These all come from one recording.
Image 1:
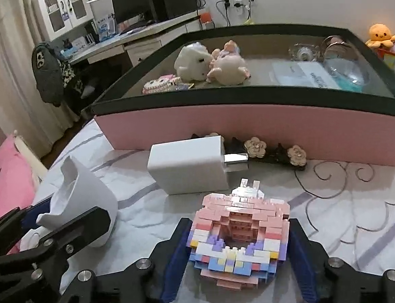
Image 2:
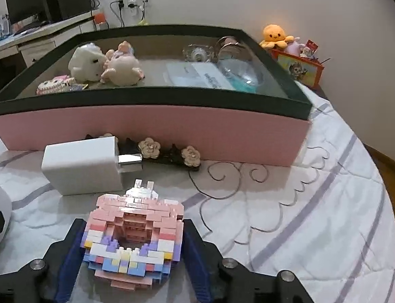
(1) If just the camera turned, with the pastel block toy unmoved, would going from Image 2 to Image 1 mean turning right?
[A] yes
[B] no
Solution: B
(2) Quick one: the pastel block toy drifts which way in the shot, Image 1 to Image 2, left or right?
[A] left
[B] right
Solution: A
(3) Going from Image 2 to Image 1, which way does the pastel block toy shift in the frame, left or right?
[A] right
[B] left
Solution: A
